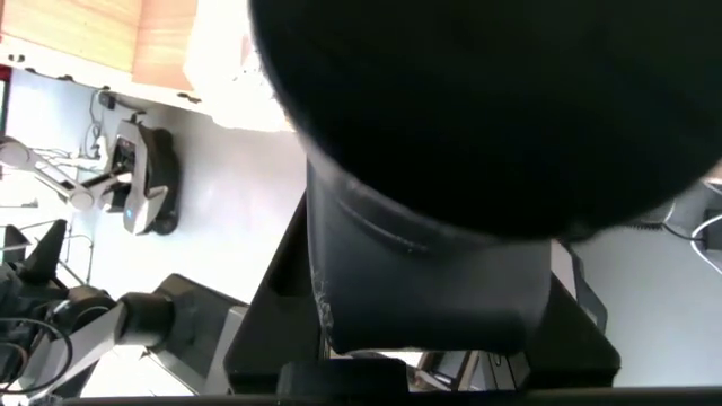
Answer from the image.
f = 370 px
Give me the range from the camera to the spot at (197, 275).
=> 1.87 meters
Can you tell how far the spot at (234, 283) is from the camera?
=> 1.72 meters
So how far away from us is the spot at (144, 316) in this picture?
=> 0.52 meters
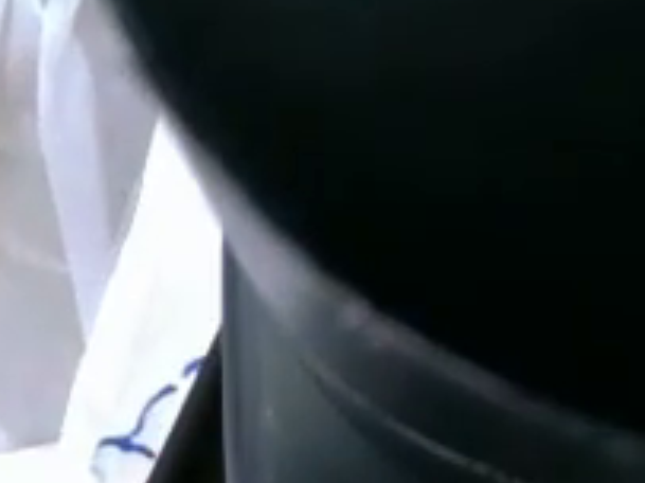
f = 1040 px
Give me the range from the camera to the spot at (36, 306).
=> 0.32 meters
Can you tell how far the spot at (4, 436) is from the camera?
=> 0.33 meters
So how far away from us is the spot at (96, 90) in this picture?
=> 0.31 meters
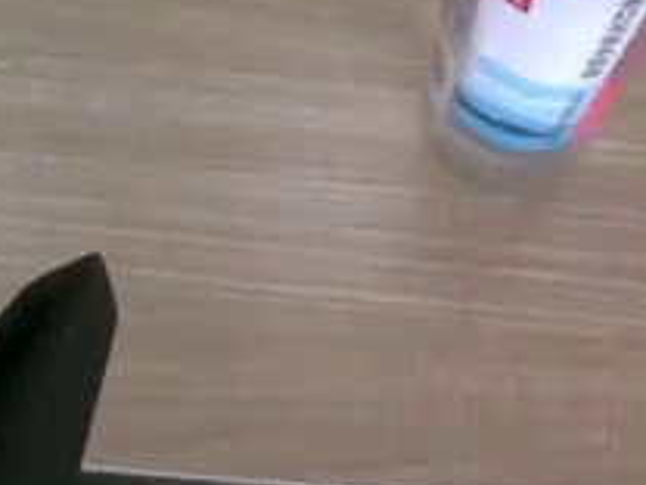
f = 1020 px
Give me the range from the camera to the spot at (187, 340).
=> 0.34 meters
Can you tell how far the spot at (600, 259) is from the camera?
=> 0.35 meters
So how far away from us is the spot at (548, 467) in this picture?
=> 0.33 meters
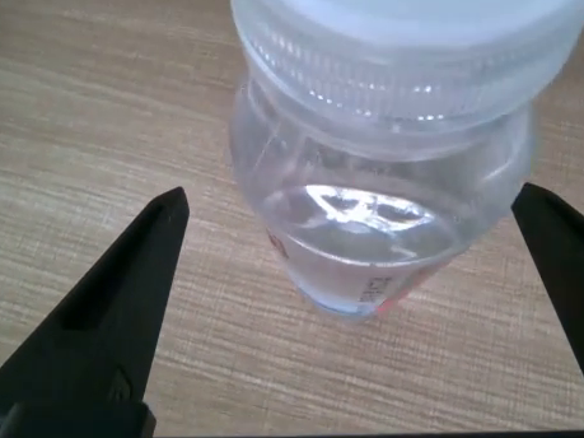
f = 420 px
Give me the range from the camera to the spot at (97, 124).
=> 0.27 meters
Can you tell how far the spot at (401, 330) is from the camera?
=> 0.22 meters
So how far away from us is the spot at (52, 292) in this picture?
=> 0.24 meters
